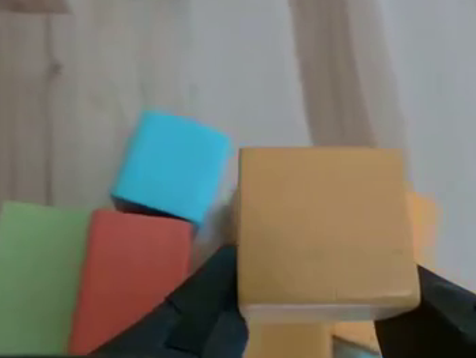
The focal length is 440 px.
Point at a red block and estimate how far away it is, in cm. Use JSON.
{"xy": [128, 279], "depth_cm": 12.5}
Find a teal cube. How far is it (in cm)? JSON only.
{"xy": [172, 165], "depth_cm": 13.6}
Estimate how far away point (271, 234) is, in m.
0.079
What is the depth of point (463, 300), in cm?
7.5
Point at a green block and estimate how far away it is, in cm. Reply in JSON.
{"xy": [30, 279], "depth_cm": 13.6}
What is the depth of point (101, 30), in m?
0.174
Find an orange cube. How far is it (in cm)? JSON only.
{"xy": [323, 230], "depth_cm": 8.0}
